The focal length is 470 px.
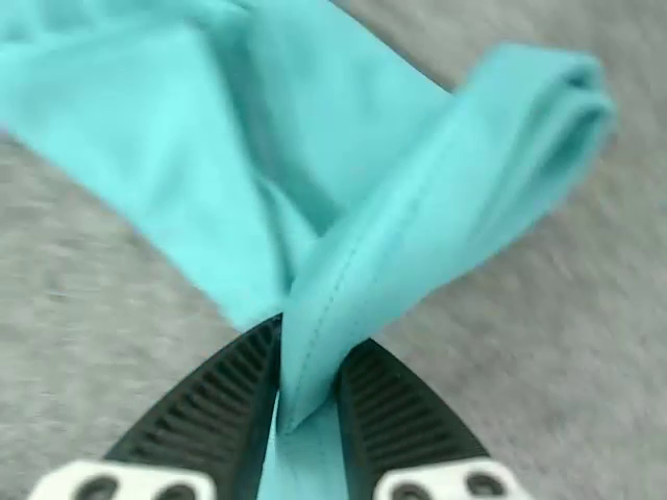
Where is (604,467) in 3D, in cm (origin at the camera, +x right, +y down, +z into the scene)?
(15.7, 13.0, 28.2)

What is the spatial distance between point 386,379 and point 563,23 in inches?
7.25

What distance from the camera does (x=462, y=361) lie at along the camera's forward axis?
0.837ft

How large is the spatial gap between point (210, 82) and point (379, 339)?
0.15 metres

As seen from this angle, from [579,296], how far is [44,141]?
260mm

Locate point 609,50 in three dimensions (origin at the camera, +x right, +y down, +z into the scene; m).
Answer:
(0.118, -0.089, 0.210)

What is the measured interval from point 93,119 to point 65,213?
0.05 m

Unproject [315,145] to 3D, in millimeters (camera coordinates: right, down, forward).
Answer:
(-12, -45, 202)

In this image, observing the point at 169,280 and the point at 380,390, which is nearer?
the point at 380,390

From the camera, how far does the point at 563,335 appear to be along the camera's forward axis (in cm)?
25.4

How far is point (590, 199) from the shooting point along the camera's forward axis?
0.758ft

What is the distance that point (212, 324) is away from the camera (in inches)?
9.37

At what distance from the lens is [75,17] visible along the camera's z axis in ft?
0.59

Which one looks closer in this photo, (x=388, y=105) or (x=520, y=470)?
(x=388, y=105)

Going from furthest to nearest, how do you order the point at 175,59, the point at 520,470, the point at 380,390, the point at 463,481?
1. the point at 520,470
2. the point at 175,59
3. the point at 380,390
4. the point at 463,481

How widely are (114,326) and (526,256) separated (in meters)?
0.21

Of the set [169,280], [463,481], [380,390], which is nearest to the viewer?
[463,481]

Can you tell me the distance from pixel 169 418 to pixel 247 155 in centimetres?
12.9

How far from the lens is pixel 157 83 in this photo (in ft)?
0.61

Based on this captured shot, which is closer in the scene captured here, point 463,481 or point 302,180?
point 463,481

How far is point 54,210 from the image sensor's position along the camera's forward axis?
0.21 metres

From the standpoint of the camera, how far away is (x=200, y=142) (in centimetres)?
19.3

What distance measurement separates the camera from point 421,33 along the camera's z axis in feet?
0.67
